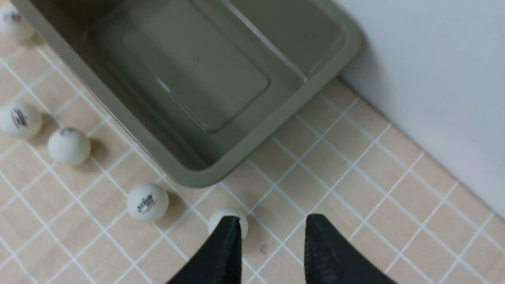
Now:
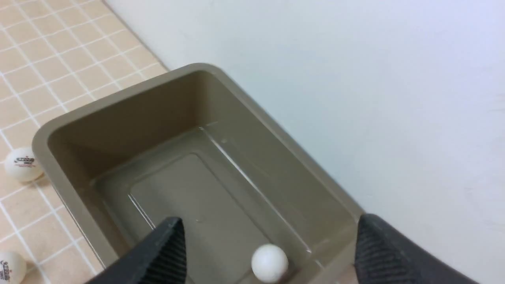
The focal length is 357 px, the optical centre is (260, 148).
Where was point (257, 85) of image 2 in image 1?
out of view
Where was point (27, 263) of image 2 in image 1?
[43, 114]
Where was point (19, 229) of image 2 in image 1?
[29, 87]
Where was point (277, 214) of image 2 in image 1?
[273, 48]
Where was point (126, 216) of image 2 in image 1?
[123, 65]
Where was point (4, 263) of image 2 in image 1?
[19, 112]
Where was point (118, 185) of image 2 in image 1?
[111, 37]
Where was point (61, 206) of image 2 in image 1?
[62, 62]
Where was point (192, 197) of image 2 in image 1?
[184, 40]
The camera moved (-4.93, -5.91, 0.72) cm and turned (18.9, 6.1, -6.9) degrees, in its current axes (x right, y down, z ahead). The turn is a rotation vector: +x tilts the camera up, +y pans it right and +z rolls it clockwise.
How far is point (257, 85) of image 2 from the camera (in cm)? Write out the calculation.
Match in image 1: out of view, so can't triangulate
Depth ≈ 42.9 cm
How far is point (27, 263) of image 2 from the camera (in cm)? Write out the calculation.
Match in image 1: (43, 114)
Lens distortion: small
Without the rotation = (43, 114) rotated by (-18.9, -6.1, 6.9) degrees = (-17, 204)
Shift in y = 204 − 263 = -59 px
Pixels from centre = 204 − 148 = 56 px
Depth = (focal length × move down − pixels from centre × move ahead) ÷ shift = (357 × (-5.91) − 56 × 0.72) ÷ (-59) = (-2109.87 − 40.32) ÷ (-59) = -2150.19 ÷ (-59) = 36.4 cm
